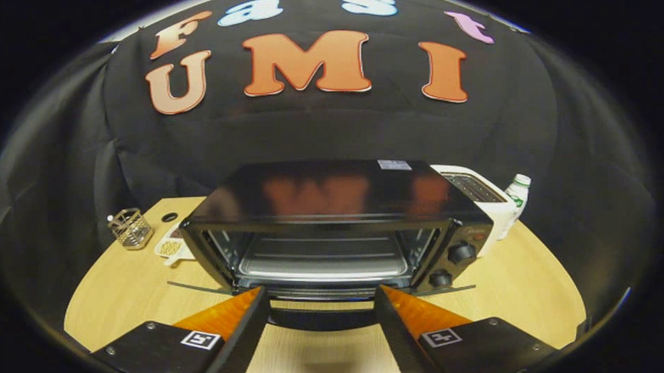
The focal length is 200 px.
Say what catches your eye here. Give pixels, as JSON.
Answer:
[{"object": "black toaster oven", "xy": [337, 225]}, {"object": "white toaster", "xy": [484, 198]}, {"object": "green label", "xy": [518, 193]}, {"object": "wire basket", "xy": [132, 228]}, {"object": "wooden table", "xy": [526, 288]}, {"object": "small white plate", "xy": [174, 247]}]

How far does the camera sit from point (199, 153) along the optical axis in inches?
23.96

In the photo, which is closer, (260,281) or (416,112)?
(260,281)

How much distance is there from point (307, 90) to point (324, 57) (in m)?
0.139

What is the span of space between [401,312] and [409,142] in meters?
0.636

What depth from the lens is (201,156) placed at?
617mm

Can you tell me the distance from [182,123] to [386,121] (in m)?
0.771

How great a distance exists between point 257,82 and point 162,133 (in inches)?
18.58

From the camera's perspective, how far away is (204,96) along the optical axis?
0.486 m

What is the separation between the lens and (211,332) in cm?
5.9

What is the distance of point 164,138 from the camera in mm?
517

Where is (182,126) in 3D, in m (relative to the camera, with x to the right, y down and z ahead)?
(-0.566, -0.272, 0.525)

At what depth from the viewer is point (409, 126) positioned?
0.598m

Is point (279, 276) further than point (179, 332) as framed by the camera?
Yes

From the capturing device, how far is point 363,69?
50.1cm

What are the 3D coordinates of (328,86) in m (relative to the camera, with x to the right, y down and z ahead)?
(0.006, -0.327, 0.537)

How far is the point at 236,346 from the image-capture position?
57 mm
